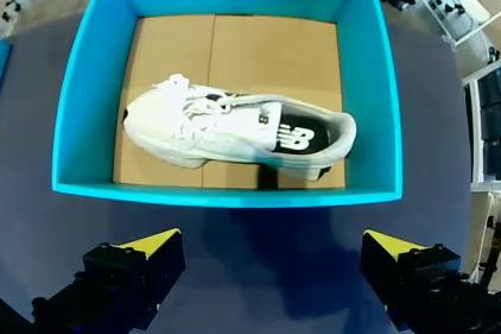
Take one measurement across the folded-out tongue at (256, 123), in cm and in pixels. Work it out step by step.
Real span ≈ 6.5 cm
Endpoints: (218, 117), (278, 127)
Apparent span = √((278 − 218)² + (127 − 117)²) = 61 px
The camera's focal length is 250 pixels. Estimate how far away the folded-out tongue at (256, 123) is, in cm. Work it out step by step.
Distance from the camera = focal length × real span ÷ apparent span = 250 × 6.5 ÷ 61 = 26.6 cm
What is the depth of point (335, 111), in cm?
37.8
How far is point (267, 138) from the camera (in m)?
0.25
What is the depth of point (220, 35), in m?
0.37
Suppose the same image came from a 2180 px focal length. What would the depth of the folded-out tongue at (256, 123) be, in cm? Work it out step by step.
Distance from the camera = focal length × real span ÷ apparent span = 2180 × 6.5 ÷ 61 = 232.3 cm
